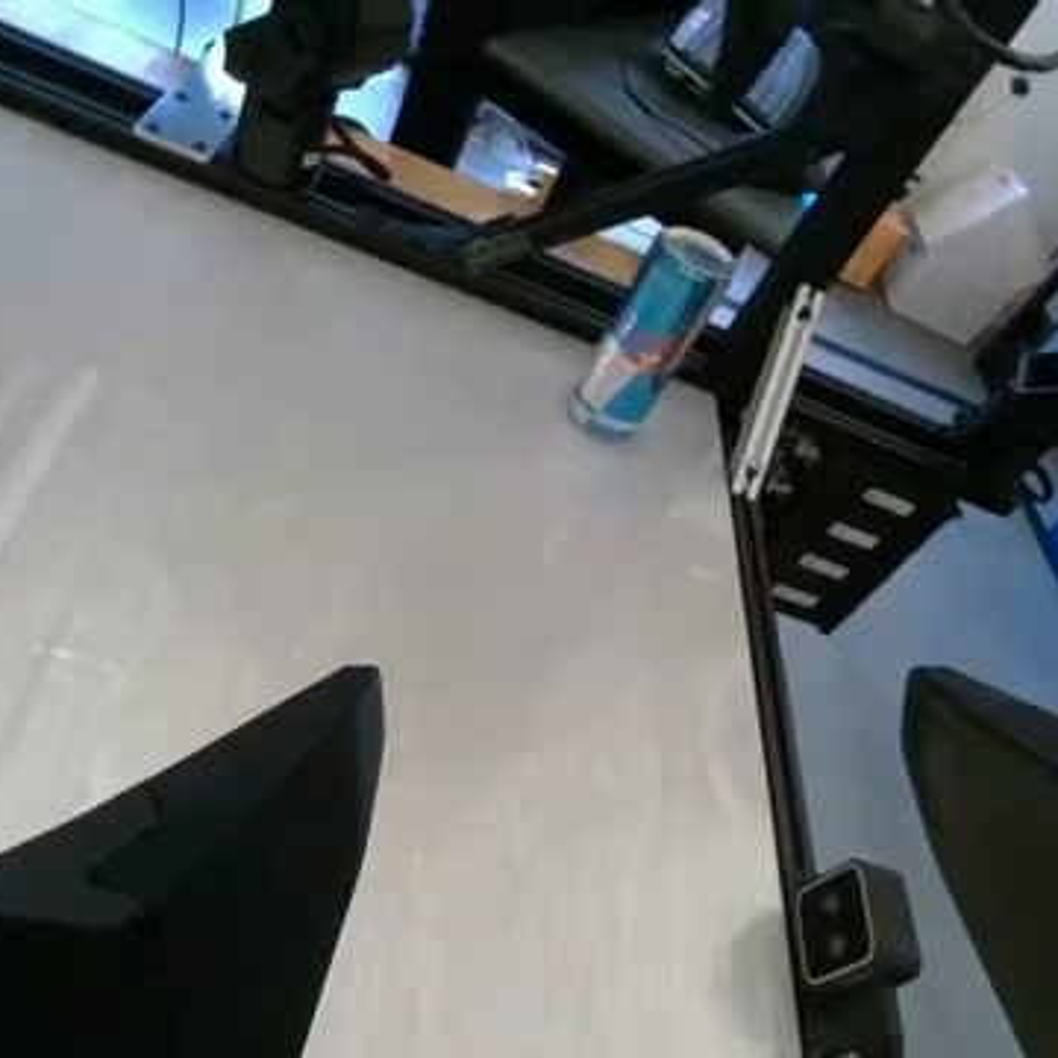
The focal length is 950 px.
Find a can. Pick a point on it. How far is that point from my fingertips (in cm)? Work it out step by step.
Where the fingertips would meet: at (640, 704), depth ≈ 11.0 cm
Can: at (683, 274), depth ≈ 55.3 cm
Ahead = object depth - fingertip depth = 55.3 - 11.0 = 44.3 cm
Right of the fingertips ≈ 6.6 cm
Down from the fingertips ≈ -17.2 cm
Distance = √(ahead² + right² + down²) = √(44.3² + 6.6² + (-17.2)²) = 48.0 cm
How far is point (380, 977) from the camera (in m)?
0.350
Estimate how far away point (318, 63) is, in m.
0.574
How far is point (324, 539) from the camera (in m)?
0.476
